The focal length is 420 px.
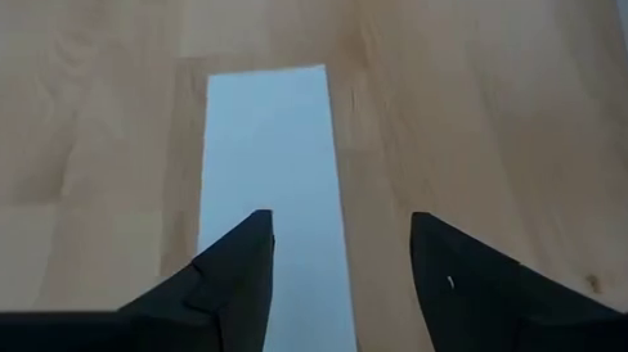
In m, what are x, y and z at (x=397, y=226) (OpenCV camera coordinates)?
(0.033, 0.020, 0.168)

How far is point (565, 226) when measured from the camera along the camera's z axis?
0.544 ft

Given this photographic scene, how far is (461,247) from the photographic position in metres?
0.08

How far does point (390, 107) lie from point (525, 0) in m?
0.10

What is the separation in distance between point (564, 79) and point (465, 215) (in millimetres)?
89

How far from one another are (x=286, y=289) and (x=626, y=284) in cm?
12.3

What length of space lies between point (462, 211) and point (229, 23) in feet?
0.50

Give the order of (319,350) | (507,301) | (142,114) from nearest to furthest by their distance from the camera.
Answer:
(507,301) → (319,350) → (142,114)

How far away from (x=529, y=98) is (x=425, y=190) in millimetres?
71

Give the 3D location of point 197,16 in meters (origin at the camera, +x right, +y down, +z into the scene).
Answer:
(-0.064, -0.088, 0.224)

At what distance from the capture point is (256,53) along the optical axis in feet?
0.69

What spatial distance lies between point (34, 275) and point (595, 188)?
228 mm

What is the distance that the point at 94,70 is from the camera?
20.6 centimetres

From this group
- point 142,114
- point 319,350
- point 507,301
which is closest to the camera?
point 507,301

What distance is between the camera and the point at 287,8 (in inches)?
8.90

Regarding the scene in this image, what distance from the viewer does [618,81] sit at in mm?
196

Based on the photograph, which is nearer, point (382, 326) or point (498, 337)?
point (498, 337)

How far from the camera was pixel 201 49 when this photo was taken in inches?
8.41

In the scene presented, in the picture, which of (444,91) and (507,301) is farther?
(444,91)

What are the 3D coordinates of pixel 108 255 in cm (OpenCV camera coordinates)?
(-8.2, 3.2, 16.5)

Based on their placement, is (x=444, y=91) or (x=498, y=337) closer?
(x=498, y=337)

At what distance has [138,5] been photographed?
0.744 ft

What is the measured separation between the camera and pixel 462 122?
18.9 centimetres
